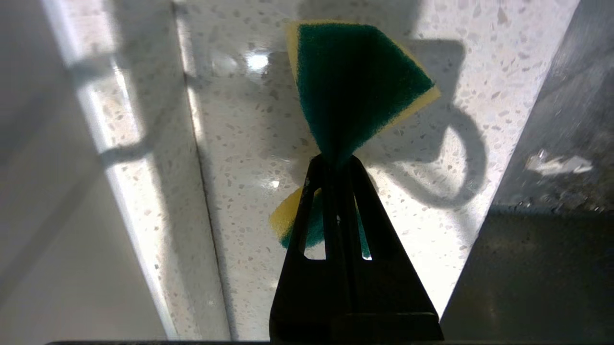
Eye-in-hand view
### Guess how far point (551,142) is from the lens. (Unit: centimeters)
It's about 37 cm away.

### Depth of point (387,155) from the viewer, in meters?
Looks like 0.14 m.

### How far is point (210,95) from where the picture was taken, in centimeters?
The camera is 13 cm from point (210,95).

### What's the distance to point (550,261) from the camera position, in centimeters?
35 cm, roughly.

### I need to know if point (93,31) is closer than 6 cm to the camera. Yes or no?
no

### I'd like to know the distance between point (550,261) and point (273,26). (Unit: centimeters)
The distance is about 40 cm.

